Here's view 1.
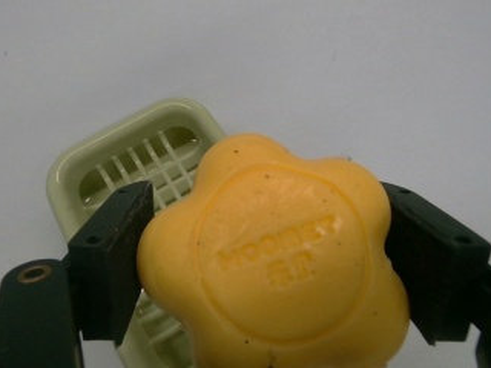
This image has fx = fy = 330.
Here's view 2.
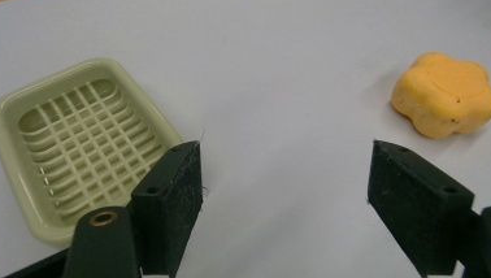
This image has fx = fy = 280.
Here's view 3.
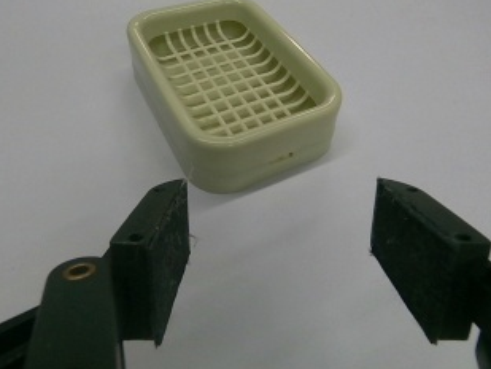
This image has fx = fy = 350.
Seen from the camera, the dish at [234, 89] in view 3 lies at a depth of 191 mm.
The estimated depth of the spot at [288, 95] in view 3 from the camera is 191 mm.
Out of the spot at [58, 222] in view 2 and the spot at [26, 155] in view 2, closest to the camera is the spot at [58, 222] in view 2.
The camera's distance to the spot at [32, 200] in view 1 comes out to 172 mm.
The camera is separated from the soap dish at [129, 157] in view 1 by 164 mm.
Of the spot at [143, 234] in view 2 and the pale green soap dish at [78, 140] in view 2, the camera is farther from the pale green soap dish at [78, 140] in view 2.
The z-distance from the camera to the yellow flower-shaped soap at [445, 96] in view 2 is 176 mm.
